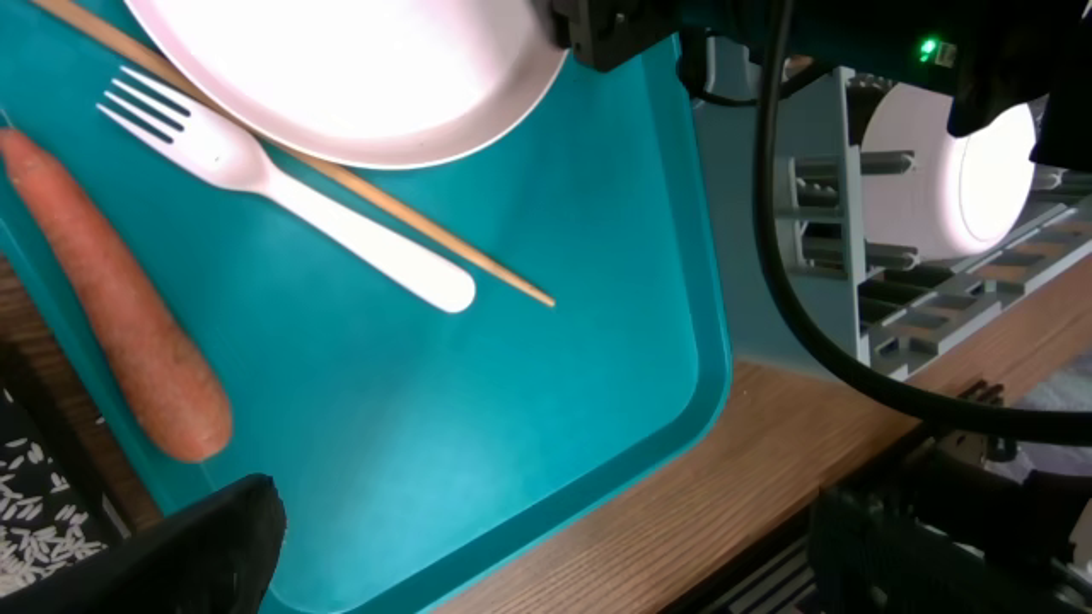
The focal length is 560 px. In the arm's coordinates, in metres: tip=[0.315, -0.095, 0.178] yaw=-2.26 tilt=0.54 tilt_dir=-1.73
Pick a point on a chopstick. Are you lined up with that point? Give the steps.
Chopstick: pixel (130, 48)
Going straight down, the gripper lands at: (361, 312)
Offset right in the image ≈ -0.076 m
Offset up in the image ≈ 0.105 m
Image right, in the arm's axes = (cos(yaw), sin(yaw)) = (cos(-2.26), sin(-2.26)) = (-0.636, -0.772)
Image up, in the arm's axes = (-sin(yaw), cos(yaw)) = (0.772, -0.636)
Move = offset right × image right + offset up × image up = -0.076 × (-0.636, -0.772) + 0.105 × (0.772, -0.636) = (0.129, -0.008) m
New position = tip + move = (0.315, -0.095) + (0.129, -0.008) = (0.444, -0.103) m
Distance to move = √(0.129² + (-0.008)²) = 0.129 m
Lined up (within 0.02 m)? 0.129 ≥ 0.02, so no
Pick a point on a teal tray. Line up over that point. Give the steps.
Teal tray: pixel (441, 428)
Going straight down, the gripper lands at: (361, 312)
Offset right in the image ≈ 0.037 m
Offset up in the image ≈ -0.064 m
Image right, in the arm's axes = (cos(yaw), sin(yaw)) = (cos(-2.26), sin(-2.26)) = (-0.636, -0.772)
Image up, in the arm's axes = (-sin(yaw), cos(yaw)) = (0.772, -0.636)
Move = offset right × image right + offset up × image up = 0.037 × (-0.636, -0.772) + (-0.064) × (0.772, -0.636) = (-0.073, 0.012) m
New position = tip + move = (0.315, -0.095) + (-0.073, 0.012) = (0.242, -0.083) m
Distance to move = √((-0.073)² + 0.012²) = 0.074 m
Already lined up (within 0.02 m)? 0.074 ≥ 0.02, so no
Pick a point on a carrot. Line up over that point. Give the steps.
Carrot: pixel (173, 391)
Going straight down, the gripper lands at: (361, 312)
Offset right in the image ≈ -0.073 m
Offset up in the image ≈ -0.020 m
Image right, in the arm's axes = (cos(yaw), sin(yaw)) = (cos(-2.26), sin(-2.26)) = (-0.636, -0.772)
Image up, in the arm's axes = (-sin(yaw), cos(yaw)) = (0.772, -0.636)
Move = offset right × image right + offset up × image up = -0.073 × (-0.636, -0.772) + (-0.020) × (0.772, -0.636) = (0.031, 0.069) m
New position = tip + move = (0.315, -0.095) + (0.031, 0.069) = (0.346, -0.026) m
Distance to move = √(0.031² + 0.069²) = 0.076 m
Already lined up (within 0.02 m)? 0.076 ≥ 0.02, so no
